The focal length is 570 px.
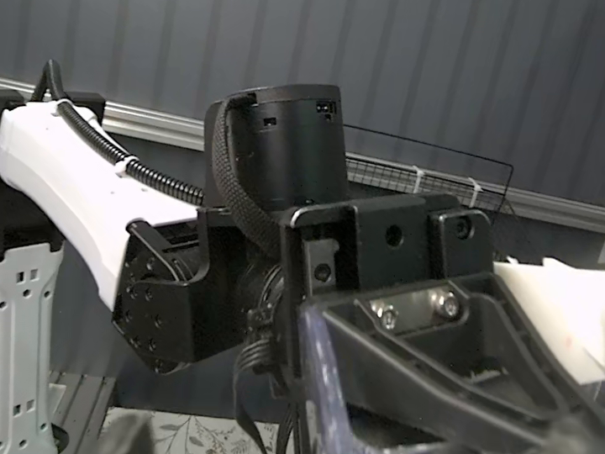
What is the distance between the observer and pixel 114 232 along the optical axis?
33.3 centimetres

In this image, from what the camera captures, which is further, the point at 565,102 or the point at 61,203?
the point at 565,102

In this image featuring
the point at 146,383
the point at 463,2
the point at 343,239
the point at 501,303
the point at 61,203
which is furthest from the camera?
the point at 146,383

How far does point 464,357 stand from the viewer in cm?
17.4

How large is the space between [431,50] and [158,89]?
1.222ft

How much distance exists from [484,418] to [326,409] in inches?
1.68

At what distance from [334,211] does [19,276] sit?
1.268ft

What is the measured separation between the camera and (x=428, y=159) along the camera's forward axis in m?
0.81

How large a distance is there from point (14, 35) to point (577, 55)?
0.76m

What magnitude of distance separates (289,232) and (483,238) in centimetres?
6.6

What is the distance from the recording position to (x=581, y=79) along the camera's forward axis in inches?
30.81

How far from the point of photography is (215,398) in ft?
3.02

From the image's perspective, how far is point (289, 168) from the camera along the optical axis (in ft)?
0.82

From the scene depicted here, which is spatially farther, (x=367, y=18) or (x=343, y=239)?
(x=367, y=18)

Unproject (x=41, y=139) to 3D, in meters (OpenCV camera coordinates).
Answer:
(-0.178, -0.059, 0.402)

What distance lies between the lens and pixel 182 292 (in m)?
0.28

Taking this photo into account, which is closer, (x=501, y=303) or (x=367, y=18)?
(x=501, y=303)

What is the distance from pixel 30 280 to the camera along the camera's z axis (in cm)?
49.5

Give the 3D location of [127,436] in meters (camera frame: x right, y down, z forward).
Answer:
(-0.026, 0.029, 0.095)

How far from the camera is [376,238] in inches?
7.58

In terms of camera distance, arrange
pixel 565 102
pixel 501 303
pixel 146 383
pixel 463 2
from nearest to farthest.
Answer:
1. pixel 501 303
2. pixel 463 2
3. pixel 565 102
4. pixel 146 383

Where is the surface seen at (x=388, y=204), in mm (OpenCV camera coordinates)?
(30, -8, 196)
